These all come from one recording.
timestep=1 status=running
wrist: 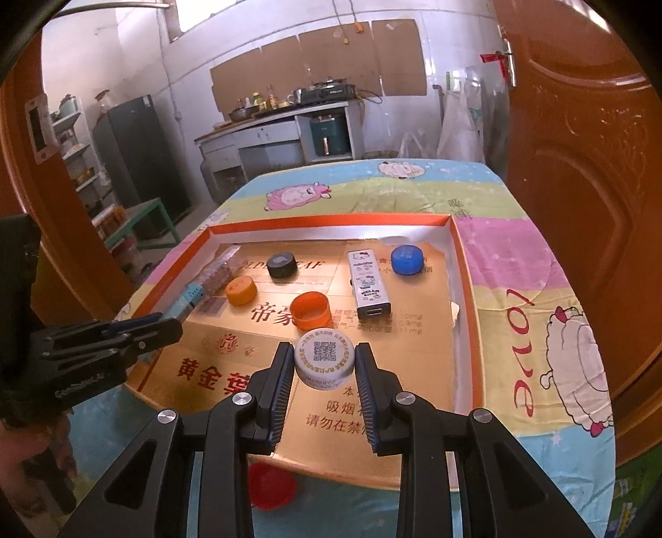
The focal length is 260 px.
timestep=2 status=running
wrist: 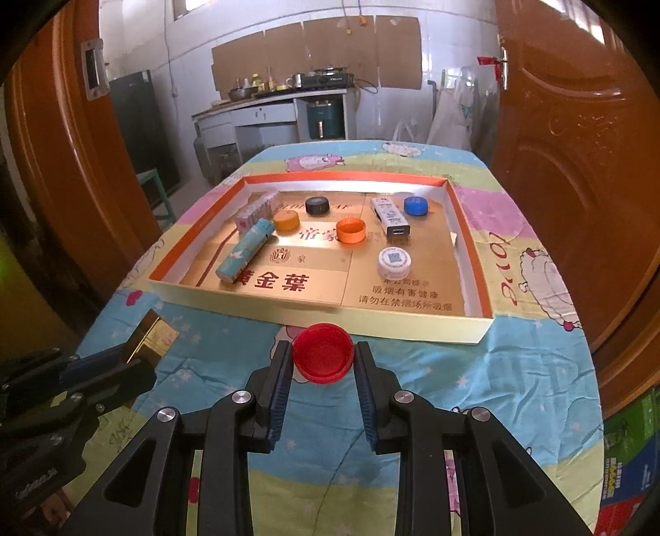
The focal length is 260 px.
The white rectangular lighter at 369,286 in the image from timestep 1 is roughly 2.4 cm across.
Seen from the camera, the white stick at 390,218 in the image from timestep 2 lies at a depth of 25.4 cm.
